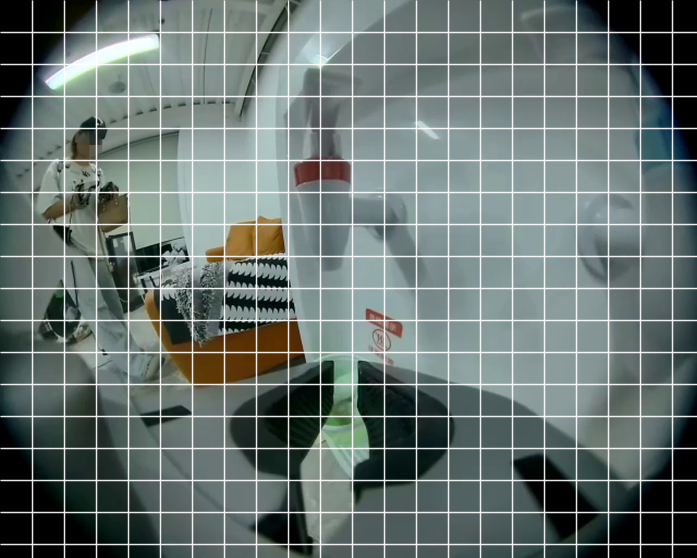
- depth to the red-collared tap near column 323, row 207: 5.8 centimeters
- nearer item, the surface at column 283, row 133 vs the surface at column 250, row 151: The surface at column 283, row 133
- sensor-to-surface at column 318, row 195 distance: 6.3 centimeters
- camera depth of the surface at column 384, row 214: 8.3 centimeters
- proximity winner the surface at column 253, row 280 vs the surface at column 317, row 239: The surface at column 317, row 239
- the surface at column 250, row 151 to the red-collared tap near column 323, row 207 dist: 255.4 centimeters
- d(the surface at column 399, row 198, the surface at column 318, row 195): 4.3 centimeters
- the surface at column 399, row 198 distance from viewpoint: 7.9 centimeters
